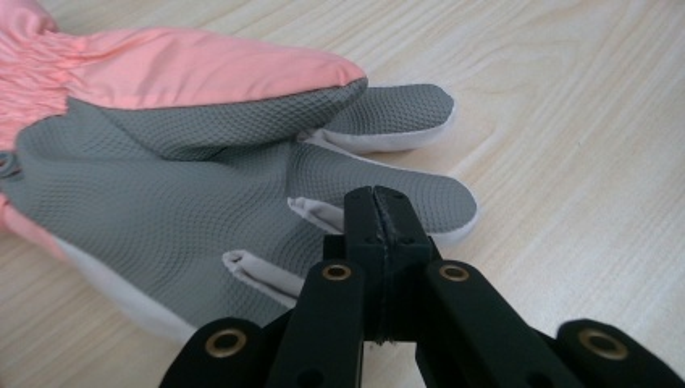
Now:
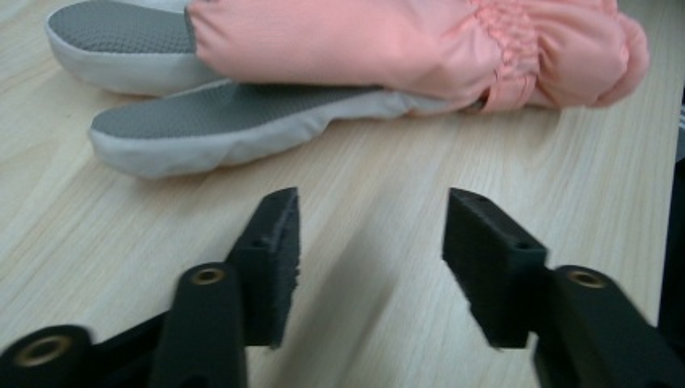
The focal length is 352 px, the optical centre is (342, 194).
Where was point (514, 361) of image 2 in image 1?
out of view
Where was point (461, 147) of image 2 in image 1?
out of view
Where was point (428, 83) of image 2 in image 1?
out of view
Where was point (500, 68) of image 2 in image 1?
out of view
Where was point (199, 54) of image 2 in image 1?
moved
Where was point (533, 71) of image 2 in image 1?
out of view
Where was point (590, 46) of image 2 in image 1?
out of view
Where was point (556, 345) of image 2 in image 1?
on the gripper
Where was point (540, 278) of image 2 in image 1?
on the gripper
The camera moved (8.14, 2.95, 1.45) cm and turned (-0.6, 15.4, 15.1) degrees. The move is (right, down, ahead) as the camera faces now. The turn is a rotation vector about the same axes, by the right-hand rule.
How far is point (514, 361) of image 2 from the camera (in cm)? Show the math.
Same point in image 1: out of view, so can't triangulate
Depth ≈ 12.5 cm
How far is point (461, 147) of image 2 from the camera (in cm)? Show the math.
Same point in image 1: out of view, so can't triangulate
Depth ≈ 15.5 cm
